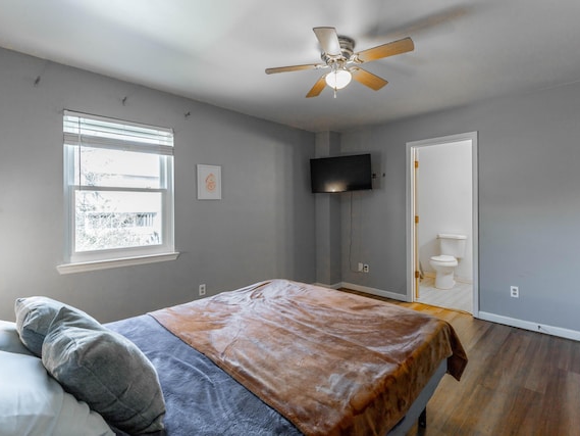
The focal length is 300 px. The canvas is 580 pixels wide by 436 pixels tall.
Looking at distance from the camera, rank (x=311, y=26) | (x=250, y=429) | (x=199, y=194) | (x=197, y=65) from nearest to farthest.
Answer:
(x=250, y=429) < (x=311, y=26) < (x=197, y=65) < (x=199, y=194)

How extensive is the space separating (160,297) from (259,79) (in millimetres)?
2341

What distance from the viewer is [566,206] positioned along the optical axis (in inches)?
114

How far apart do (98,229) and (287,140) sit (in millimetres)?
2622

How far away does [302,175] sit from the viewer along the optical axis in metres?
4.56

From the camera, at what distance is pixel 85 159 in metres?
2.68

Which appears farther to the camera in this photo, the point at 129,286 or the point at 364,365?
the point at 129,286

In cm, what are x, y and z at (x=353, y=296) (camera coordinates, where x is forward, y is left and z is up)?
(227, -48, -59)

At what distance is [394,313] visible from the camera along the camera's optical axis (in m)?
1.91

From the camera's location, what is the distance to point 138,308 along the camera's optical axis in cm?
294

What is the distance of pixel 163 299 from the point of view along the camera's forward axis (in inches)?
122

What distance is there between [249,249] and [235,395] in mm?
2762

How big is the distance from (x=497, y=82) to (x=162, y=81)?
10.4ft

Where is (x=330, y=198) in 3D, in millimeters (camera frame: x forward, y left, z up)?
(4649, -633, 299)

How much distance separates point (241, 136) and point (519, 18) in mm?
2812

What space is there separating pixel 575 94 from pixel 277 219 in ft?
11.3

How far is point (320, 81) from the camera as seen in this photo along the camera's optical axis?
7.56 ft

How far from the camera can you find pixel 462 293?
14.6 ft

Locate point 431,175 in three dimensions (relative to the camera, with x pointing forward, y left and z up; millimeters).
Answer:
(5338, -2540, 766)

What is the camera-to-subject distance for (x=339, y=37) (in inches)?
81.8

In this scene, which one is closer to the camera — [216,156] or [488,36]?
[488,36]

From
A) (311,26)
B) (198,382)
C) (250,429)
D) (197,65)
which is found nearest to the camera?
(250,429)

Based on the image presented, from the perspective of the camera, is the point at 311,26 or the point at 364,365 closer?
the point at 364,365
